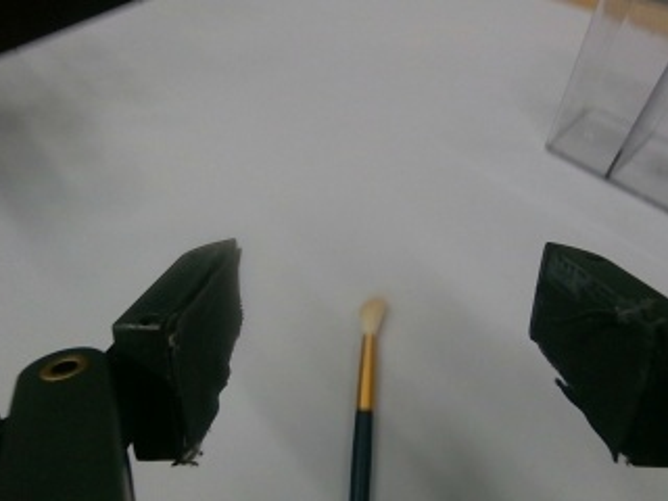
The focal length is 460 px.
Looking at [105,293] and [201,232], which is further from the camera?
[201,232]

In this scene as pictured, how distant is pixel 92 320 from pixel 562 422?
231 millimetres

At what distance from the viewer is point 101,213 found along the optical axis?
283 mm

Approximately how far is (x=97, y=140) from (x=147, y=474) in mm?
237

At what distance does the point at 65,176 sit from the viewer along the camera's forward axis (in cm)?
30.6

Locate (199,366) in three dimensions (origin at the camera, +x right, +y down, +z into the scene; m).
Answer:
(-0.023, 0.020, 0.077)

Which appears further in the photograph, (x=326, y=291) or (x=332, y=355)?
(x=326, y=291)

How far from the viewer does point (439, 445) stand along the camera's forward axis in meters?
0.190

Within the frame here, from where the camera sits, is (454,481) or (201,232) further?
(201,232)

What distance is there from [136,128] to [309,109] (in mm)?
126

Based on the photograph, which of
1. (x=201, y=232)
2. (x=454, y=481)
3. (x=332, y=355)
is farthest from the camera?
(x=201, y=232)

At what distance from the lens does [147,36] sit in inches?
16.06

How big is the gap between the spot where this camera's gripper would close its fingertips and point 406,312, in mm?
120

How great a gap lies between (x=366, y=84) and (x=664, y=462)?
317mm

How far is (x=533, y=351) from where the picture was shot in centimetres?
21.0

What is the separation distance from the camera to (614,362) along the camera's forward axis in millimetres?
74

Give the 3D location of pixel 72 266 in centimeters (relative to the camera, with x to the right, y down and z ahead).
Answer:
(-14.9, 0.9, 26.1)

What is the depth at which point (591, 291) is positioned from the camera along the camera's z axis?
0.262ft

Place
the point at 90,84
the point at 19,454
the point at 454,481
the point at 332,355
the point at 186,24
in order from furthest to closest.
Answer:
the point at 186,24 > the point at 90,84 > the point at 332,355 > the point at 454,481 > the point at 19,454

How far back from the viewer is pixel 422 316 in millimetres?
225

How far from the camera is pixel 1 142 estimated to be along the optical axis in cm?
33.2

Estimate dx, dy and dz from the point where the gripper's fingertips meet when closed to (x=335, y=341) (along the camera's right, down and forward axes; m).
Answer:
(-0.010, 0.038, 0.109)

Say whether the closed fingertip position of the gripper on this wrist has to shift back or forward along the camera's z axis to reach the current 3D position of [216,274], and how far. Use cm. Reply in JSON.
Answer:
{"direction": "back", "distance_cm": 2.7}

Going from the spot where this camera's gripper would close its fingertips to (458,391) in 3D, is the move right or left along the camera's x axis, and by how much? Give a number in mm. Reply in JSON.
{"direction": "right", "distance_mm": 45}

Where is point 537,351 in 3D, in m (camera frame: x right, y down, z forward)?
(0.095, 0.047, 0.210)

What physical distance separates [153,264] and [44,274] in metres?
0.062

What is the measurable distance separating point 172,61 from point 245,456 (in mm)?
324
